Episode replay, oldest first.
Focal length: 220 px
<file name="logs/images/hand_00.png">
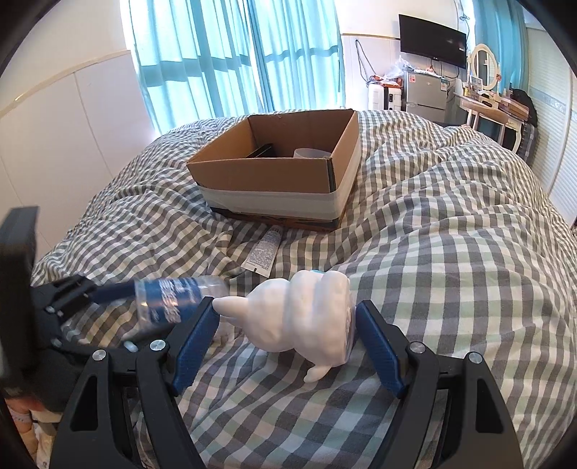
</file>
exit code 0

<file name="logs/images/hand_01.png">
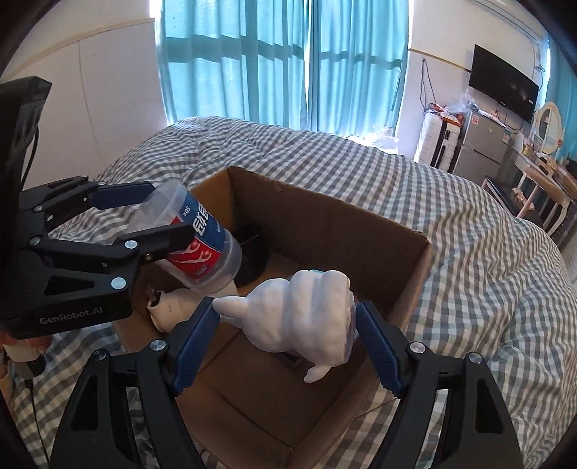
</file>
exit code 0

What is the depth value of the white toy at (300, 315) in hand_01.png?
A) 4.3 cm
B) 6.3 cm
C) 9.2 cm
C)
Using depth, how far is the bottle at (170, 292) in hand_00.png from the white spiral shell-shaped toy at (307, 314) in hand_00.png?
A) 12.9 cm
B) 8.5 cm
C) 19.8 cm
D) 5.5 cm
A)
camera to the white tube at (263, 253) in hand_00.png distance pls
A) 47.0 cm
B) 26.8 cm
B)
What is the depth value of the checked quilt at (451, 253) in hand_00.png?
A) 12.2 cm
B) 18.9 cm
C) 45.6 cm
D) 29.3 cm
A)
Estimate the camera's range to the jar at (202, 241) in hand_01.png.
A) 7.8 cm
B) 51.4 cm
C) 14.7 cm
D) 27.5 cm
C)
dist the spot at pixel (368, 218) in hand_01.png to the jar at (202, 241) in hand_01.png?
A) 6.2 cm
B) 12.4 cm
B)
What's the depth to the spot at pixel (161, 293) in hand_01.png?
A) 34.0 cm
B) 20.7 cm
B)
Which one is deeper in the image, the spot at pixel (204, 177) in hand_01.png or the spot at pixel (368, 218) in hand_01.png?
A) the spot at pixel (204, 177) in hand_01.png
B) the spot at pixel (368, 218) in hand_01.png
A)
